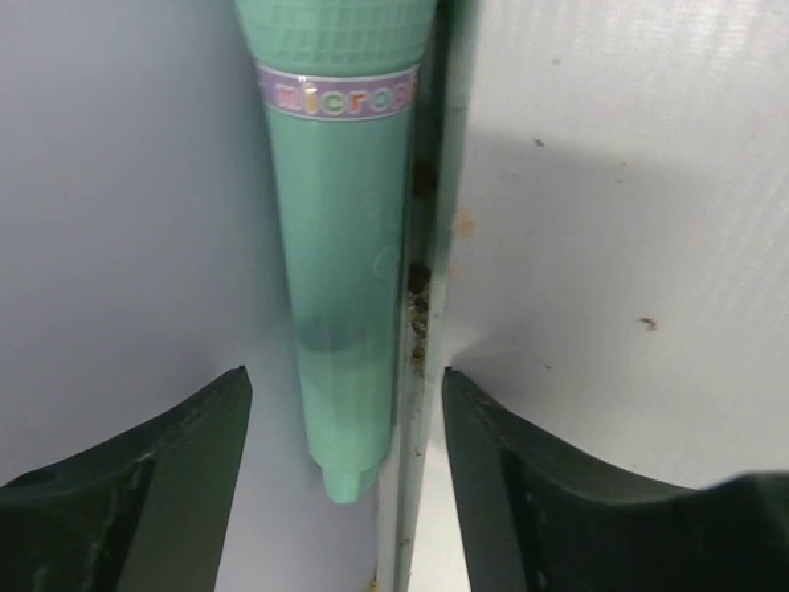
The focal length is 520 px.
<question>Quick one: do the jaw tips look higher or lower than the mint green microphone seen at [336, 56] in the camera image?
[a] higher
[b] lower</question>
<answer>b</answer>
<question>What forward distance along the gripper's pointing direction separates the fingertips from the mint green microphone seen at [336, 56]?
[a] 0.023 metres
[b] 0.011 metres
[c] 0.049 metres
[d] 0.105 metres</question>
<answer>a</answer>
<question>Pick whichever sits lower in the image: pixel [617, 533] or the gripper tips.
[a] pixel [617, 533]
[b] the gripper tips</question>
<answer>a</answer>
